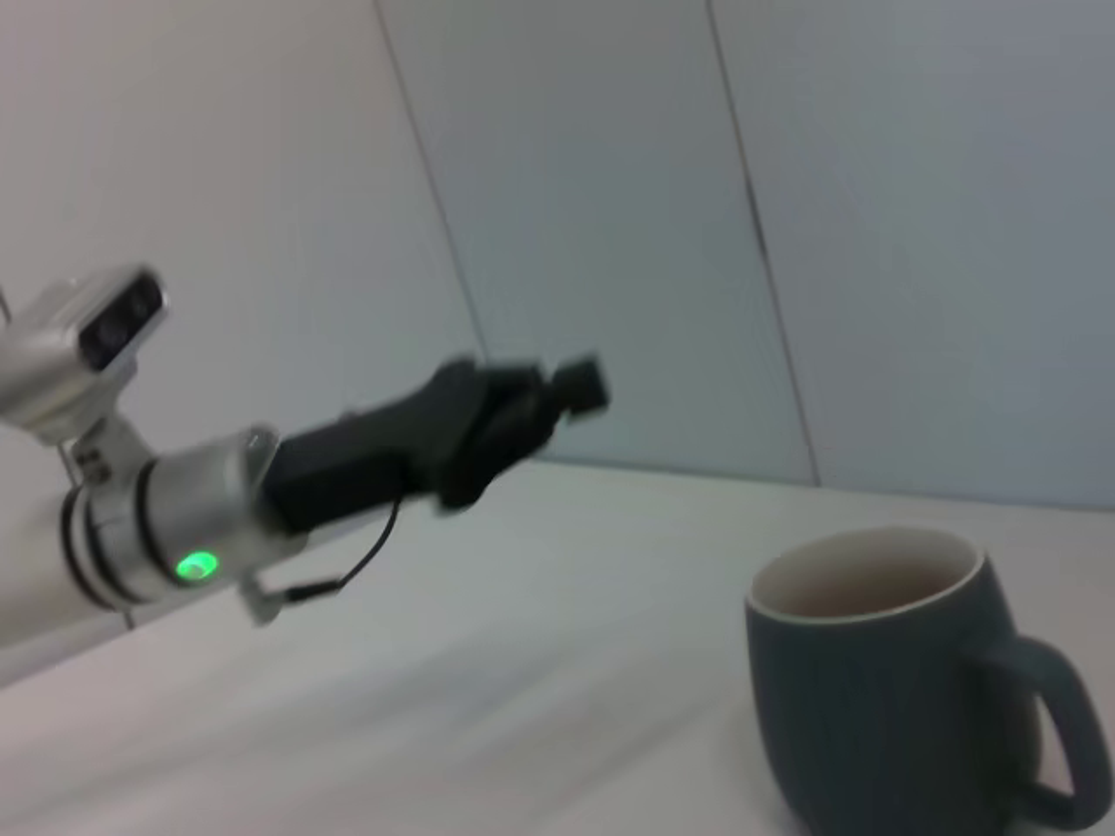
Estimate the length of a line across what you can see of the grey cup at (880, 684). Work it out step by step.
Physical size ≈ 10.0 cm
Edges: (753, 694), (1076, 671)
Size in pixels = sqrt((1076 - 753)^2 + (694 - 671)^2) = 324 px
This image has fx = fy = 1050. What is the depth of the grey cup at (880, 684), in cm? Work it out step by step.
Distance = focal length * physical size / size in pixels = 1050 * 10.0 / 324 = 32.4 cm
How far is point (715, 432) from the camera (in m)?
0.775
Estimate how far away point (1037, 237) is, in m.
0.519
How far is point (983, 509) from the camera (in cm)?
59.9
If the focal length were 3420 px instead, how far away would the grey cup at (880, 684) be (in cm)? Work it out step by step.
Distance = focal length * physical size / size in pixels = 3420 * 10.0 / 324 = 105.6 cm
